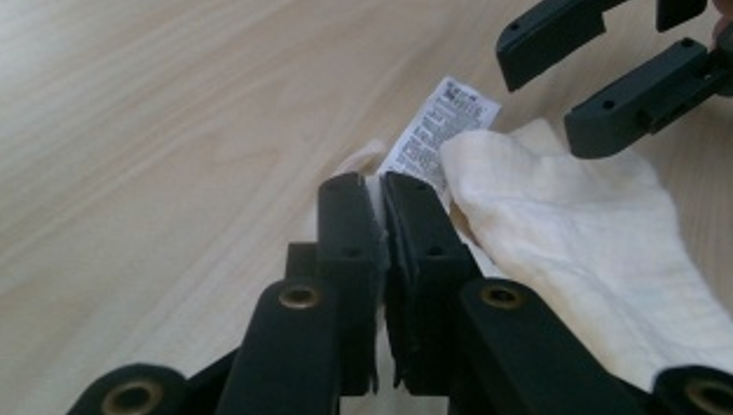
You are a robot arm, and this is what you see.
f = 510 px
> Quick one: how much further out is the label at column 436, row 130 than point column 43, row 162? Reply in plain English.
Around 0.048 meters deeper.
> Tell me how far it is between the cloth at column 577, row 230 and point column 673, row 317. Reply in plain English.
Estimated: 0.040 meters.
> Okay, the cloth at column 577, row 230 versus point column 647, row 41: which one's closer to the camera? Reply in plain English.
Should be the cloth at column 577, row 230.
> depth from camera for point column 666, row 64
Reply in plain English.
Depth: 0.149 meters.
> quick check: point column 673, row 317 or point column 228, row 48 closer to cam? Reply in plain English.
point column 673, row 317
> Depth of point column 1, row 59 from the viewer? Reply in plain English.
It's 0.178 meters away.
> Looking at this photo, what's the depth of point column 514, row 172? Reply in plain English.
About 0.198 meters from the camera.
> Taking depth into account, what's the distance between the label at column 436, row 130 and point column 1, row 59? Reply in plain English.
It's about 0.170 meters.
